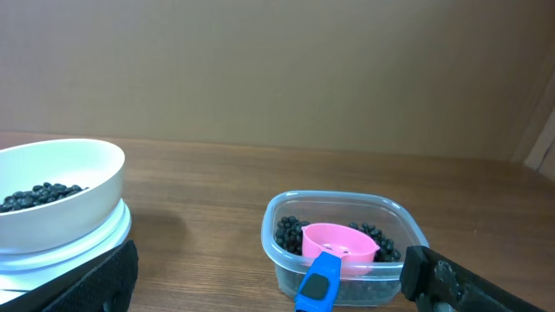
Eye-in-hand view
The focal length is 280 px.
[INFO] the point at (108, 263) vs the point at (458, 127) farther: The point at (458, 127)
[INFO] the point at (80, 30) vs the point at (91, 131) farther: The point at (91, 131)
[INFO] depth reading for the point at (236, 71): 57 centimeters
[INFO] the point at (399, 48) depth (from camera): 54 centimeters
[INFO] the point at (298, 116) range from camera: 61 centimeters
